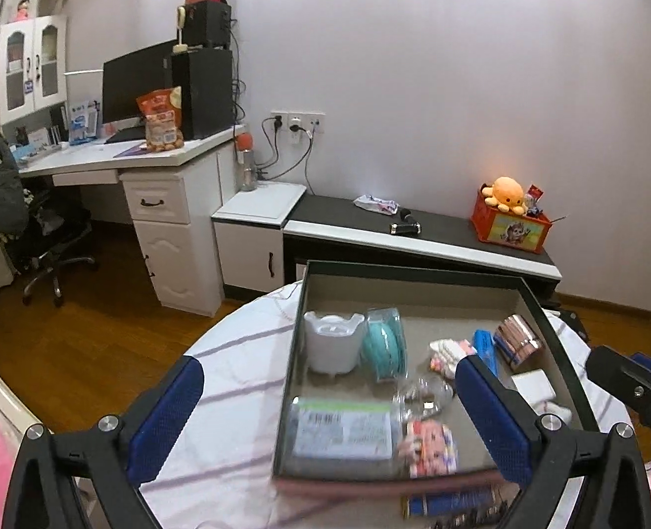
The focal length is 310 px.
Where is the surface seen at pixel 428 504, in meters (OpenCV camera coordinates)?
(0.078, 0.181, 0.168)

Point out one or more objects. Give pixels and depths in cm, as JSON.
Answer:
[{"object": "white container", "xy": [334, 343], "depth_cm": 25.9}, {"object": "white desk", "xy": [136, 162], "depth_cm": 88.2}, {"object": "dark-rimmed tray", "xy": [413, 274], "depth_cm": 34.0}, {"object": "labelled package", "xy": [342, 432], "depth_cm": 20.1}, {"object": "teal spool", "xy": [384, 348], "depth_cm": 25.8}]

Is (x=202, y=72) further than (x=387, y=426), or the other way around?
(x=202, y=72)

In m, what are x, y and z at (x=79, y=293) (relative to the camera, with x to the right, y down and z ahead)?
(-1.377, 0.156, 1.288)

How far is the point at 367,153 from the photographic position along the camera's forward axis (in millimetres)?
1274

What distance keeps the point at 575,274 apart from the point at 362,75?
157.6 cm

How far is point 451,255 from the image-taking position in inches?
41.58

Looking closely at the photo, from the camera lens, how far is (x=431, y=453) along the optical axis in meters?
0.176

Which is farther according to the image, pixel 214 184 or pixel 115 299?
pixel 115 299

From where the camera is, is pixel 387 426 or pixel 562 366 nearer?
pixel 387 426

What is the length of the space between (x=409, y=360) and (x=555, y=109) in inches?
55.01

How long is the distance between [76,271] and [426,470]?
2.052m

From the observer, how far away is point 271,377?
276mm

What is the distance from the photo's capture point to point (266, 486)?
18.7 centimetres

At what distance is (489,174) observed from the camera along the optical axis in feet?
3.942

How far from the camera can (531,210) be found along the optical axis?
1.126m

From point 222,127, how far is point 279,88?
305 millimetres

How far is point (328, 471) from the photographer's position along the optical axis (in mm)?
181
